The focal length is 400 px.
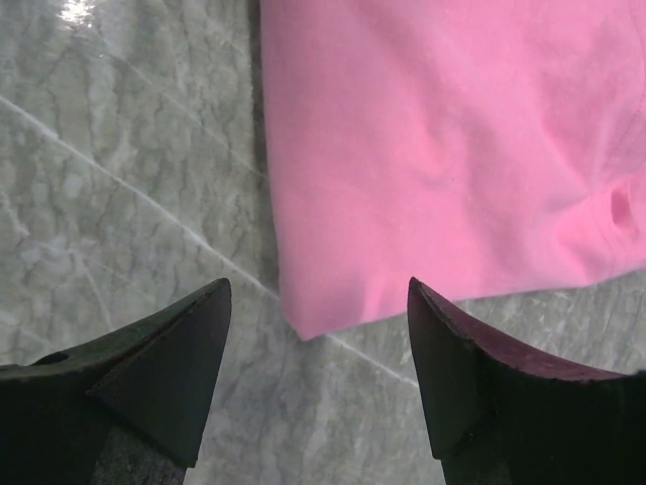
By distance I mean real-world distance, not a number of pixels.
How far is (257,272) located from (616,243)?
202mm

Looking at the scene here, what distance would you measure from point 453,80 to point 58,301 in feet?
0.65

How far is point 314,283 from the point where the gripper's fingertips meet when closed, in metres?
0.03

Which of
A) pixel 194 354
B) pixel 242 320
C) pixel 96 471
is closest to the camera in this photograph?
pixel 96 471

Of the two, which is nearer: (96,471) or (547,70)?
(96,471)

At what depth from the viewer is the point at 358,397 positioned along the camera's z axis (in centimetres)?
22.6

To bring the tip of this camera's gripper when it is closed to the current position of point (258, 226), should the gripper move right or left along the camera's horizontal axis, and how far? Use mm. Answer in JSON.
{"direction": "left", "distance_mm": 28}

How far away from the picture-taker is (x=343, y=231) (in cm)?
17.8

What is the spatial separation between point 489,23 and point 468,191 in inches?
3.10

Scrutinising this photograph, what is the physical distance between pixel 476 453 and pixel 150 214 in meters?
0.15

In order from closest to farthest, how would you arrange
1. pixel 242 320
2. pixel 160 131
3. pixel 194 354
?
pixel 194 354 → pixel 160 131 → pixel 242 320

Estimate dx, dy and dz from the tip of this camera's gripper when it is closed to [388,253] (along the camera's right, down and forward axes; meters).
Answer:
(0.032, -0.012, 0.039)

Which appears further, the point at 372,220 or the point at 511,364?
the point at 372,220

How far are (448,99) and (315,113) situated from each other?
0.204 feet

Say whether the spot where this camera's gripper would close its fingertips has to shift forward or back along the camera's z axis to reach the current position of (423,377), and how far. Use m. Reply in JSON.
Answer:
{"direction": "back", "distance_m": 0.028}

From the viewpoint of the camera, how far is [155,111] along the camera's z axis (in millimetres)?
162

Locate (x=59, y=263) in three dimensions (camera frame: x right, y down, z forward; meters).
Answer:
(-0.113, 0.009, 0.163)

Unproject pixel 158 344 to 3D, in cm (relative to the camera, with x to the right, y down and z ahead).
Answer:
(-3.9, 2.3, 8.9)

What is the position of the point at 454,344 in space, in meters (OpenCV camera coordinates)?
(0.028, 0.024, 0.090)

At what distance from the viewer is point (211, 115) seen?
169 mm

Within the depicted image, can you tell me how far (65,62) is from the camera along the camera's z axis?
0.15 m

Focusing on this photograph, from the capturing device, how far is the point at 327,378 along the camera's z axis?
21.6cm

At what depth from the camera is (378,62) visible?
0.548ft

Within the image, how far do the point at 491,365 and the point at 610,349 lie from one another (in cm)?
28.3

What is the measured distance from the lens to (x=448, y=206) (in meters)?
0.20

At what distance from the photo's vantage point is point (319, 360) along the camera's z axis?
212 mm

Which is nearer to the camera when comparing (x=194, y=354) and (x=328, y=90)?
(x=194, y=354)
